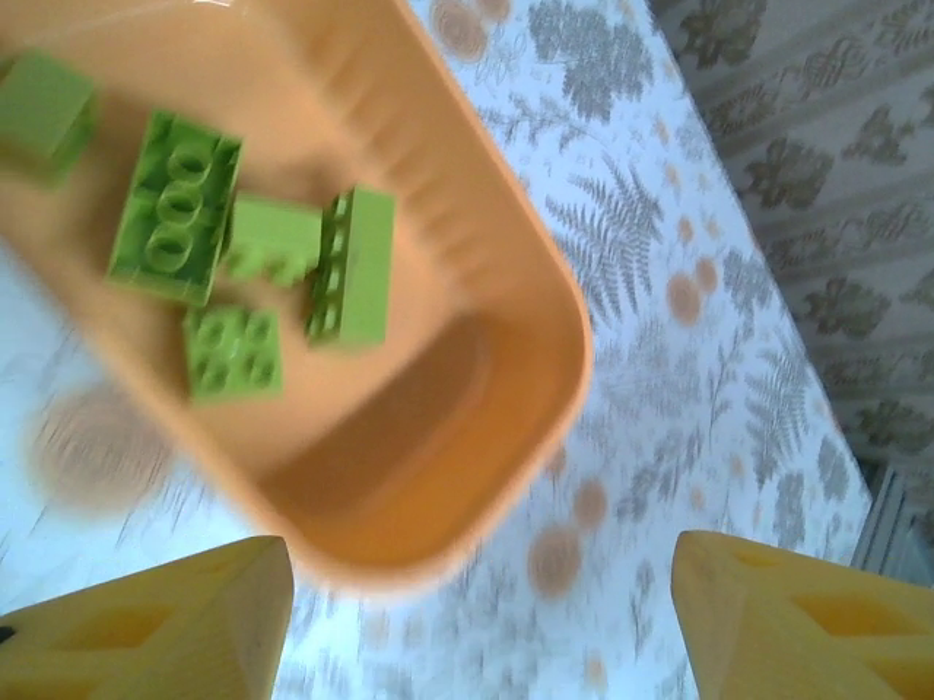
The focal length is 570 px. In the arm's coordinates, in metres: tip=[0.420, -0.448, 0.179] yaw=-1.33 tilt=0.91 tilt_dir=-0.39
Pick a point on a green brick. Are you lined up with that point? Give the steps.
Green brick: pixel (47, 101)
Spot straight below the gripper: (236, 522)
Gap right in the image ≈ -0.076 m
Gap up in the image ≈ 0.129 m
Image right, in the arm's axes = (cos(yaw), sin(yaw)) = (cos(-1.33), sin(-1.33)) = (0.238, -0.971)
Image up, in the arm's axes = (-sin(yaw), cos(yaw)) = (0.971, 0.238)
Move = gap right * image right + gap up * image up = -0.076 * (0.238, -0.971) + 0.129 * (0.971, 0.238) = (0.107, 0.104) m
New position = tip + move = (0.420, -0.448) + (0.107, 0.104) = (0.527, -0.344) m
Distance to move = sqrt(0.107^2 + 0.104^2) = 0.149 m
Lined up (within 0.02 m)? 0.149 >= 0.02, so no
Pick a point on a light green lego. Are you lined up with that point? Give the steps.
Light green lego: pixel (231, 341)
Spot straight below the gripper: (236, 522)
Gap right in the image ≈ -0.014 m
Gap up in the image ≈ 0.064 m
Image right, in the arm's axes = (cos(yaw), sin(yaw)) = (cos(-1.33), sin(-1.33)) = (0.238, -0.971)
Image up, in the arm's axes = (-sin(yaw), cos(yaw)) = (0.971, 0.238)
Move = gap right * image right + gap up * image up = -0.014 * (0.238, -0.971) + 0.064 * (0.971, 0.238) = (0.059, 0.029) m
New position = tip + move = (0.420, -0.448) + (0.059, 0.029) = (0.479, -0.419) m
Distance to move = sqrt(0.059^2 + 0.029^2) = 0.066 m
Lined up (within 0.02 m)? 0.066 >= 0.02, so no
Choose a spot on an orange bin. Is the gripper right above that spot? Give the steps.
Orange bin: pixel (394, 452)
Spot straight below the gripper: (236, 522)
Gap right in the image ≈ 0.066 m
Gap up in the image ≈ 0.028 m
Image right, in the arm's axes = (cos(yaw), sin(yaw)) = (cos(-1.33), sin(-1.33)) = (0.238, -0.971)
Image up, in the arm's axes = (-sin(yaw), cos(yaw)) = (0.971, 0.238)
Move = gap right * image right + gap up * image up = 0.066 * (0.238, -0.971) + 0.028 * (0.971, 0.238) = (0.043, -0.057) m
New position = tip + move = (0.420, -0.448) + (0.043, -0.057) = (0.463, -0.505) m
Distance to move = sqrt(0.043^2 + (-0.057)^2) = 0.071 m
Lined up (within 0.02 m)? 0.071 >= 0.02, so no
